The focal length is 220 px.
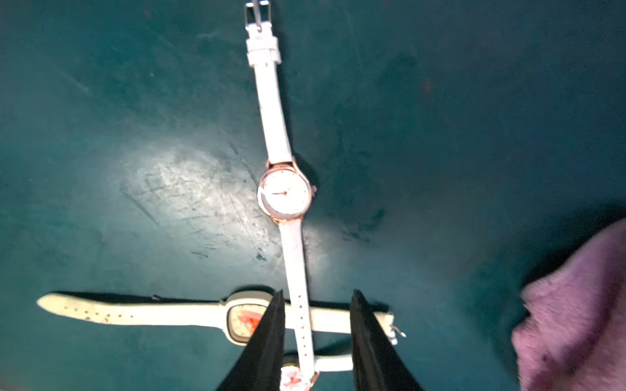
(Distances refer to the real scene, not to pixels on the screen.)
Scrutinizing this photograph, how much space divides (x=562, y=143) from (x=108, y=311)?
0.975 ft

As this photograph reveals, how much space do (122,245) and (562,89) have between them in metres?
0.272

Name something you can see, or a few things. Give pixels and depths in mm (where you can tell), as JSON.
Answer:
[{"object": "scuffed table", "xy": [101, 101], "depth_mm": 116}, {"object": "cream-strapped square watch", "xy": [136, 313], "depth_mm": 141}, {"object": "slim white-strapped wristwatch", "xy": [286, 193], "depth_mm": 121}, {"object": "fuzzy cloth", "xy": [576, 305]}]

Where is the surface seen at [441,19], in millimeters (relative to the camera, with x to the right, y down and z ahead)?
(66, -79, 113)

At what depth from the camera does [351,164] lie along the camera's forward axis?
0.128 meters

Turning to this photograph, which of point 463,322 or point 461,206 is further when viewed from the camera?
point 463,322

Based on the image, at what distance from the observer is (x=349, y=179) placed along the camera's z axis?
0.130m

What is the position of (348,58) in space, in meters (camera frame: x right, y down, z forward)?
(0.019, -0.062, 0.115)

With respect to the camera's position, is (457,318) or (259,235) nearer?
(259,235)

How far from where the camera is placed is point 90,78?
0.113 metres

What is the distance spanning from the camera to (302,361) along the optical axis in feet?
0.495

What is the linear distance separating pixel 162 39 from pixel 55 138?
0.079 metres

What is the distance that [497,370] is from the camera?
0.169 meters

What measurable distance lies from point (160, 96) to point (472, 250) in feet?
0.678

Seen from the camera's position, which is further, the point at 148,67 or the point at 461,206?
the point at 461,206

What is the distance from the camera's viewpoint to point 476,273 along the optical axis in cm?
14.9

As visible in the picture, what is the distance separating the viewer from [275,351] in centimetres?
7.9

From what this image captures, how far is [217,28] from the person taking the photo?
0.362 ft
